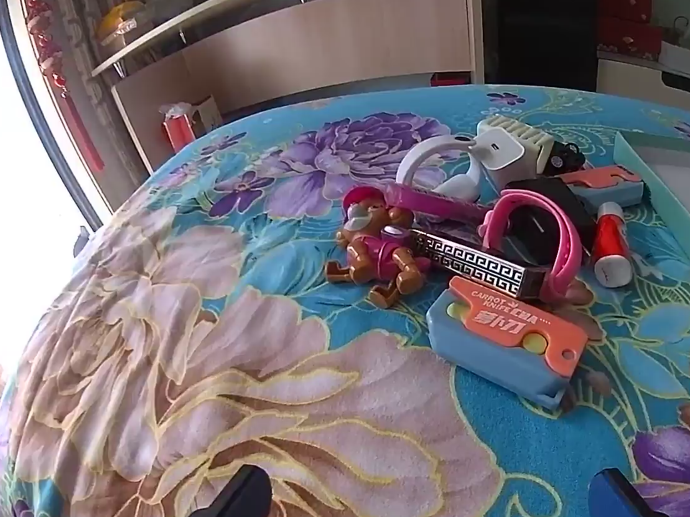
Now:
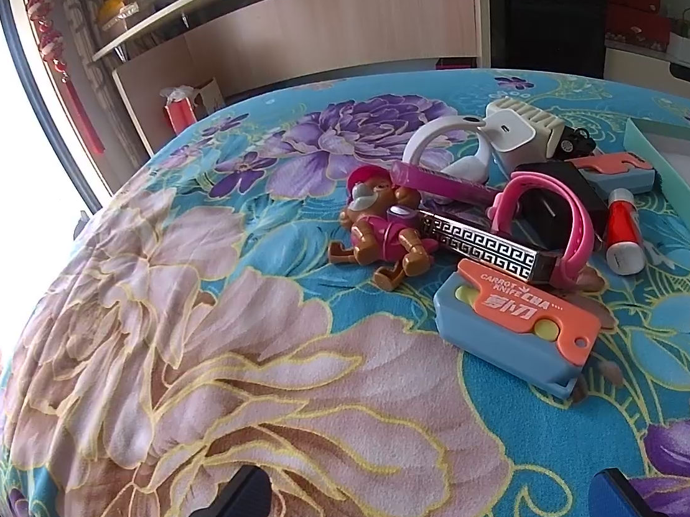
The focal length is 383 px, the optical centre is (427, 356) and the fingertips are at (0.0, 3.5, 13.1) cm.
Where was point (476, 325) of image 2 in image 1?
[467, 340]
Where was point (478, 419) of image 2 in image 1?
[470, 431]
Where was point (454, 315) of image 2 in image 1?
[446, 331]
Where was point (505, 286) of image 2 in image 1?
[495, 302]
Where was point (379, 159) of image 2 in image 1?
[374, 178]
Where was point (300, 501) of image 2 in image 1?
[301, 511]
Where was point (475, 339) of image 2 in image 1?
[466, 354]
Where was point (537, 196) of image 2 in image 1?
[527, 213]
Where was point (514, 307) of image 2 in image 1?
[503, 322]
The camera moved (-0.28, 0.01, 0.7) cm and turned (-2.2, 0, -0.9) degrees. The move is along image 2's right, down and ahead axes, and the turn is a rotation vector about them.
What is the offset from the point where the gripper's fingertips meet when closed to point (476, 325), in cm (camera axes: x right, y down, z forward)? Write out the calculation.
In image 1: (467, 340)
Lens distortion: small
With the camera's turn undone = (467, 340) rotated by (2.2, 0, 0.9) degrees = (467, 326)
Disparity in x = 467 - 476 = -9 px, too small to triangulate
Depth ≈ 15.4 cm
Right of the camera = (x - centre x) × depth / focal length = (476 - 427) × 15.4 / 383 = 2.0 cm
Down from the camera = (y - centre y) × depth / focal length = (325 - 356) × 15.4 / 383 = -1.2 cm
Offset = (right, down, depth) - fingertips = (2.0, -1.2, 15.4) - (0.0, 3.5, 13.1) = (2.0, -4.7, 2.3) cm
Between the fingers? no
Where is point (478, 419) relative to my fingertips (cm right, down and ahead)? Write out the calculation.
In image 1: (470, 431)
Lens distortion: small
With the camera's turn undone = (470, 431) rotated by (2.2, 0, 0.9) degrees = (469, 416)
Disparity in x = 469 - 478 = -9 px, too small to triangulate
Depth ≈ 14.9 cm
Right of the camera = (x - centre x) × depth / focal length = (478 - 427) × 14.9 / 383 = 2.0 cm
Down from the camera = (y - centre y) × depth / focal length = (419 - 356) × 14.9 / 383 = 2.5 cm
Offset = (right, down, depth) - fingertips = (2.0, 2.5, 14.9) - (0.0, 3.5, 13.1) = (2.0, -1.0, 1.8) cm
Between the fingers? no
